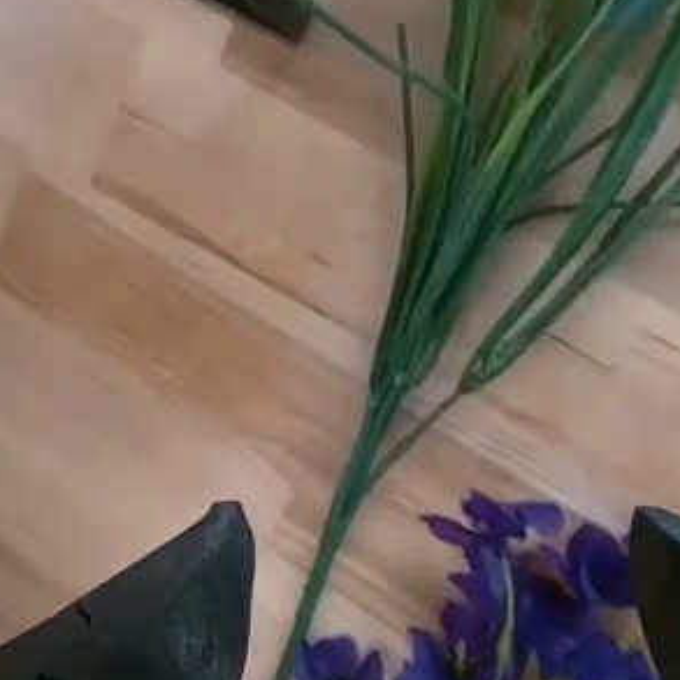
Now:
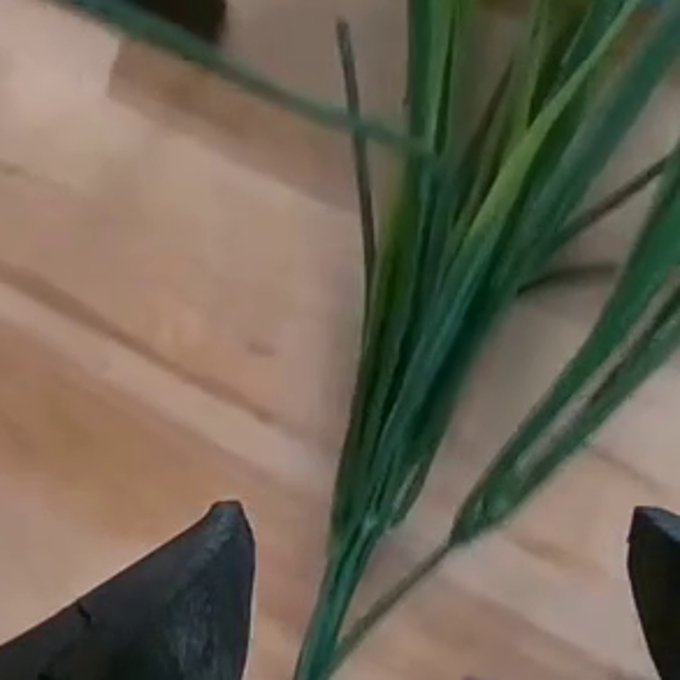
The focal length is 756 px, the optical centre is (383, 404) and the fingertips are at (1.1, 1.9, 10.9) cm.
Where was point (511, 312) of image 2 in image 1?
[504, 233]
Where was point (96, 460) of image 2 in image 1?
[185, 344]
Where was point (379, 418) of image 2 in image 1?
[411, 300]
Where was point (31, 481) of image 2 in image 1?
[132, 361]
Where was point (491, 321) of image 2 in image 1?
[492, 236]
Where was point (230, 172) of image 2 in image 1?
[308, 127]
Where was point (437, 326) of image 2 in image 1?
[456, 236]
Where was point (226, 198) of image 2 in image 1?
[302, 145]
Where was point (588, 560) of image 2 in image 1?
[552, 424]
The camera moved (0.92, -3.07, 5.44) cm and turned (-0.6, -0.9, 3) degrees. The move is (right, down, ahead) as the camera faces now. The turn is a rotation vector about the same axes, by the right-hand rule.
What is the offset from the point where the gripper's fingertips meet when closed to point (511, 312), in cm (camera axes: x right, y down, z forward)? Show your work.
In image 1: (504, 233)
Lens distortion: small
Without the rotation = (504, 233) rotated by (0.6, 0.9, -3) degrees = (507, 218)
Parallax in y = 218 − 312 = -94 px
Pixels from centre = 218 − 404 = -186 px
Depth = (focal length × move down − pixels from centre × move ahead) ÷ parallax = (756 × (-3.07) − (-186) × 5.44) ÷ (-94) = (-2320.92 − (-1011.84)) ÷ (-94) = -1309.08 ÷ (-94) = 13.9 cm
Right of the camera = (x − centre x) × depth ÷ focal length = (511 − 383) × 13.9 ÷ 756 = 2.4 cm
Down from the camera = (y − centre y) × depth ÷ focal length = (312 − 404) × 13.9 ÷ 756 = -1.7 cm
Offset = (right, down, depth) − fingertips = (2.4, -1.7, 13.9) − (1.1, 1.9, 10.9) = (1.3, -3.6, 3.0) cm
Between the fingers? no
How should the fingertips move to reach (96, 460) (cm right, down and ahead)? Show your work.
In image 1: (185, 344)
Lens distortion: small
Without the rotation = (185, 344) rotated by (0.6, 0.9, -3) degrees = (194, 346)
Parallax in y = 346 − 460 = -114 px
Pixels from centre = 346 − 404 = -58 px
Depth = (focal length × move down − pixels from centre × move ahead) ÷ parallax = (756 × (-3.07) − (-58) × 5.44) ÷ (-114) = (-2320.92 − (-315.52)) ÷ (-114) = -2005.4 ÷ (-114) = 17.6 cm
Right of the camera = (x − centre x) × depth ÷ focal length = (96 − 383) × 17.6 ÷ 756 = -6.7 cm
Down from the camera = (y − centre y) × depth ÷ focal length = (460 − 404) × 17.6 ÷ 756 = 1.3 cm
Offset = (right, down, depth) − fingertips = (-6.7, 1.3, 17.6) − (1.1, 1.9, 10.9) = (-7.8, -0.6, 6.7) cm
Between the fingers? no
